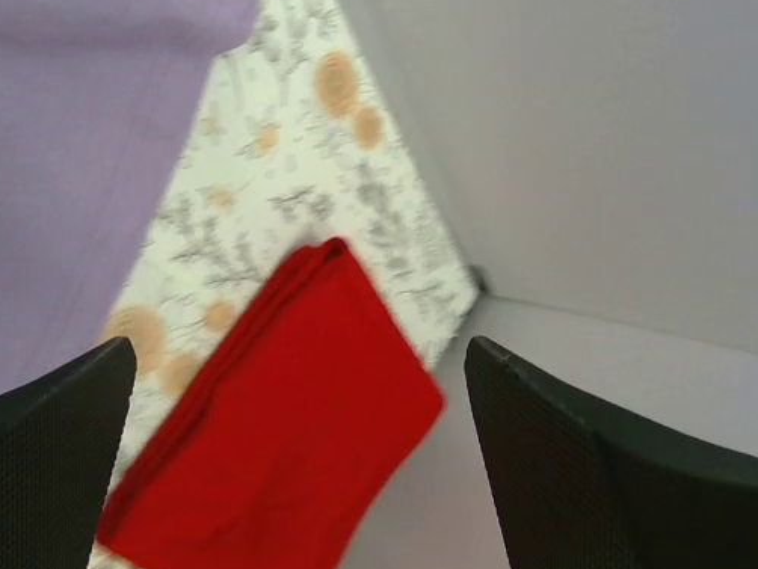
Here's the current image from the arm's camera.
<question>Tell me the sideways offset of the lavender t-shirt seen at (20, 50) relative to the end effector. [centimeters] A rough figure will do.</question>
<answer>About 12 centimeters to the left, I think.</answer>
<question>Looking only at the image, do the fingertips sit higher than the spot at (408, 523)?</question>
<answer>Yes.</answer>
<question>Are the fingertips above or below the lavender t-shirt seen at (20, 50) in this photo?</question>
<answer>In the photo, the fingertips are below the lavender t-shirt seen at (20, 50).</answer>
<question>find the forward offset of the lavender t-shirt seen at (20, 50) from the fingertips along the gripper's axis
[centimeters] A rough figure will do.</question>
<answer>Looks like 15 centimeters.</answer>
